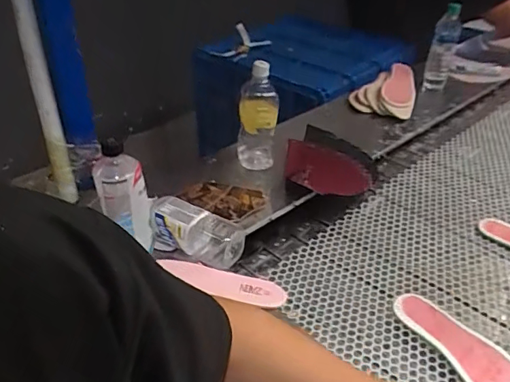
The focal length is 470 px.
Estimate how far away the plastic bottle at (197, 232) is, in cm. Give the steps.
Opposite edges: (151, 218), (244, 248)
Actual span ≈ 15.5 cm
Apparent span = √((244 - 151)² + (248 - 218)²) = 98 px
Depth = focal length · actual span / apparent span = 470 · 15.5 / 98 = 74.3 cm
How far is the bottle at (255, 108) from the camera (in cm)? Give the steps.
Opposite edges: (261, 60), (255, 170)
Actual span ≈ 21.9 cm
Apparent span = √((261 - 255)² + (170 - 60)²) = 110 px
Depth = focal length · actual span / apparent span = 470 · 21.9 / 110 = 93.6 cm
